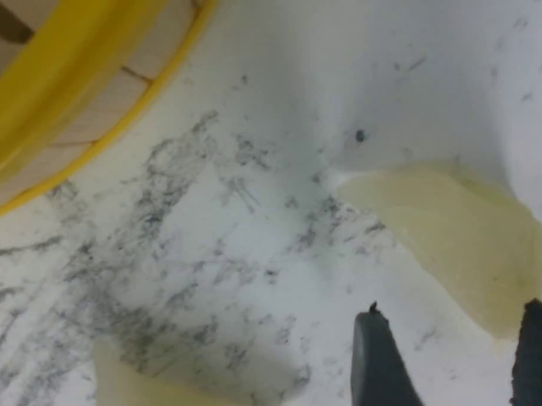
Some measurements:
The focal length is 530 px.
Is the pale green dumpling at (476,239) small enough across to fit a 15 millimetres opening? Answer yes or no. no
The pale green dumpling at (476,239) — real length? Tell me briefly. About 51 millimetres.
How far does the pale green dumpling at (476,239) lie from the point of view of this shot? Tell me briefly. Roughly 139 millimetres.
